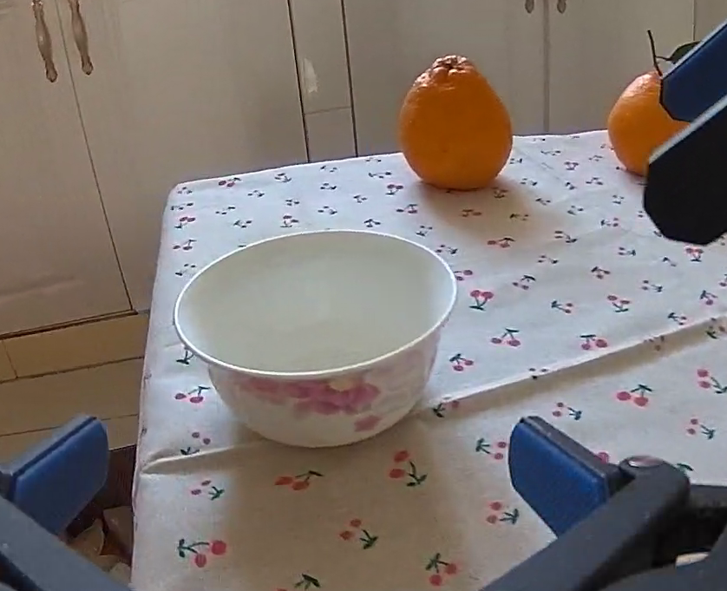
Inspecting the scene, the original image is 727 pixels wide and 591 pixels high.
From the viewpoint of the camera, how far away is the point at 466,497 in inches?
9.24

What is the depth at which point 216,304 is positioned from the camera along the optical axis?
27.3 centimetres

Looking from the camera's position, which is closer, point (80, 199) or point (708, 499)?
point (708, 499)

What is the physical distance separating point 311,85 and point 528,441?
101.4 centimetres

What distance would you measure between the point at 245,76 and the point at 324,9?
17.3 cm

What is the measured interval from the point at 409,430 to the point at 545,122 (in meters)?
1.068

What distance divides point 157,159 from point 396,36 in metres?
0.462

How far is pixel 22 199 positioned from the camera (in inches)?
40.08

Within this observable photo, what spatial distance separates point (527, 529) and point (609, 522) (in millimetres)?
152

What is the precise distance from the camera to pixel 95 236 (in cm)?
109.2

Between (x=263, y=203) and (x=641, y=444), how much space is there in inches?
12.42

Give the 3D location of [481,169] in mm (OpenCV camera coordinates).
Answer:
(84, -88, 448)

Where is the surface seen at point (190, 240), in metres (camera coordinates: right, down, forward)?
(-0.116, -0.036, 0.422)

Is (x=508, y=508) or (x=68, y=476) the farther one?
(x=508, y=508)

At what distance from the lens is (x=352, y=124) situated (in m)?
1.111

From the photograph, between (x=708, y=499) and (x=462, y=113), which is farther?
(x=462, y=113)

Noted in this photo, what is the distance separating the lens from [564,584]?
0.065 meters

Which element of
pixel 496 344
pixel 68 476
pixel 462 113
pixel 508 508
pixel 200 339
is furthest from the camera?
pixel 462 113

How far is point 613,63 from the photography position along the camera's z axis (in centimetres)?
116.1

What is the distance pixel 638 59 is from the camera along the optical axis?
3.832 feet

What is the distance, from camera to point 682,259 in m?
0.368

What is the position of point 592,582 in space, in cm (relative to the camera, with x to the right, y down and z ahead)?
(2.7, 3.3, 6.7)

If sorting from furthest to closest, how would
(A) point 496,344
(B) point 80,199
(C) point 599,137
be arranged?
(B) point 80,199, (C) point 599,137, (A) point 496,344
